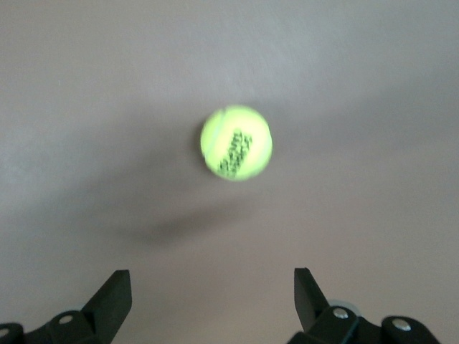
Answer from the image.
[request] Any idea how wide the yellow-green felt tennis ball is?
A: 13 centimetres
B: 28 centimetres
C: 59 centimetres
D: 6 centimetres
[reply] D
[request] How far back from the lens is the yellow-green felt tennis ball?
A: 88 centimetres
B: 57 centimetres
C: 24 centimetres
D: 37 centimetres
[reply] C
